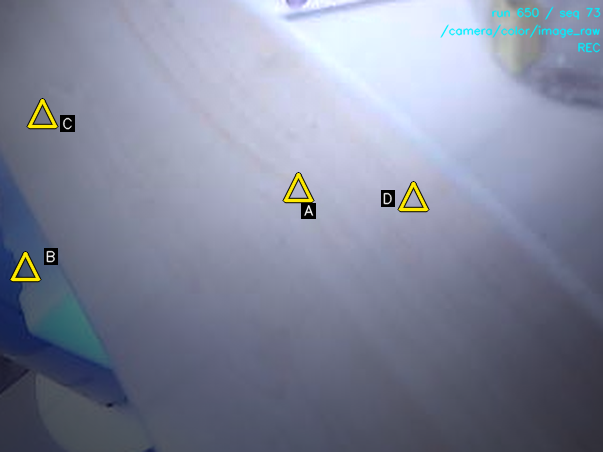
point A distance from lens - 14.9 inches
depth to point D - 14.0 inches
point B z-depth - 29.9 inches
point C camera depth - 18.6 inches
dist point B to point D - 19.8 inches
